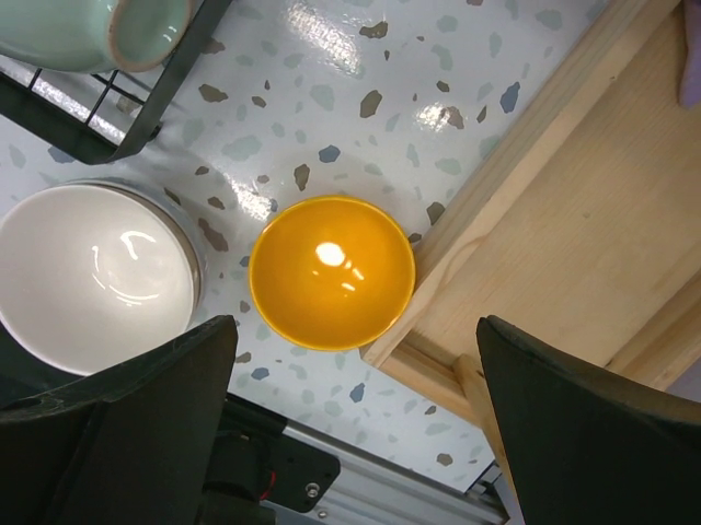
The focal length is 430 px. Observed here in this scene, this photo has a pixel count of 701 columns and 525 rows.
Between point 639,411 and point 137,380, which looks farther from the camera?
point 137,380

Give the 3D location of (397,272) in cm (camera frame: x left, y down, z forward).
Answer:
(-2.6, 0.3, 30.2)

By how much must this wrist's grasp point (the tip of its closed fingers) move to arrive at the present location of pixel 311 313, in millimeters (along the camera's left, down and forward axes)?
(34, 15, 169)

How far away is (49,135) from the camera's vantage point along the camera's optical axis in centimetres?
25.3

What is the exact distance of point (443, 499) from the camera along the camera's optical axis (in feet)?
1.467

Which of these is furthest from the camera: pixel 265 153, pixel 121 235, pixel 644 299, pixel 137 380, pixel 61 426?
pixel 644 299

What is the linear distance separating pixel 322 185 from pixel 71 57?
16.9 cm

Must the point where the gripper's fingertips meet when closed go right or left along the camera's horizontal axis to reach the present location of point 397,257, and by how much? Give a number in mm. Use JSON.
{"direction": "right", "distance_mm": 27}

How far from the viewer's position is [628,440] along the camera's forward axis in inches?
2.54

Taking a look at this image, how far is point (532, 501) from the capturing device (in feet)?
0.332

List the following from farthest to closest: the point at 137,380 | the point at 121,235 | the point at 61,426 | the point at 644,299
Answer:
the point at 644,299 → the point at 121,235 → the point at 137,380 → the point at 61,426

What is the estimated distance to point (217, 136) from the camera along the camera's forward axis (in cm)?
30.4

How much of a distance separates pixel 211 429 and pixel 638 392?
0.107 meters

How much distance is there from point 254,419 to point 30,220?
0.239 meters

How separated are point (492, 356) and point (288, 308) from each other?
0.198 metres

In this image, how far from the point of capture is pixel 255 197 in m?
0.322

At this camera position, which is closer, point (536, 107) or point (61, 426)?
point (61, 426)

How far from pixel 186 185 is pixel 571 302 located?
12.93 inches

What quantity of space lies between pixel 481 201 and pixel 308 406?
23.7cm

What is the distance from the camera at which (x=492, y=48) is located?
29.9cm

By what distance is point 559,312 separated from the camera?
37.5 centimetres

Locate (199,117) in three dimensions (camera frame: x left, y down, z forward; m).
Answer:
(0.111, -0.106, 0.298)

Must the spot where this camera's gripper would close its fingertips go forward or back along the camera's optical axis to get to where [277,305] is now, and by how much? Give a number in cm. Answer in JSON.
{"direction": "forward", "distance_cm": 15.3}

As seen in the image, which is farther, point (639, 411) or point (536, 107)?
point (536, 107)

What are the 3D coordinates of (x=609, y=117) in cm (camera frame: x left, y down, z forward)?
(-18.7, -11.3, 31.8)

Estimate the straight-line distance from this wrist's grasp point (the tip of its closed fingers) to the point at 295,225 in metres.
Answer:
0.153

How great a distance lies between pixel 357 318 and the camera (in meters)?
0.317
